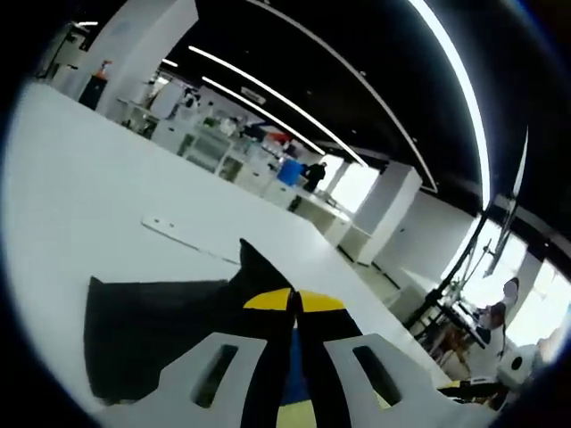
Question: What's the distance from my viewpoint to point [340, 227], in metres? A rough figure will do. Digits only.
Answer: 3.1

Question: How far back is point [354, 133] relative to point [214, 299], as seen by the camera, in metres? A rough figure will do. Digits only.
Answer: 4.3

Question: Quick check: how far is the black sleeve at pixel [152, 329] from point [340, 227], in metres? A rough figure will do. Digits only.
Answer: 3.1

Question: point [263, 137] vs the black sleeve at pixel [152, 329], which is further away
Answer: point [263, 137]

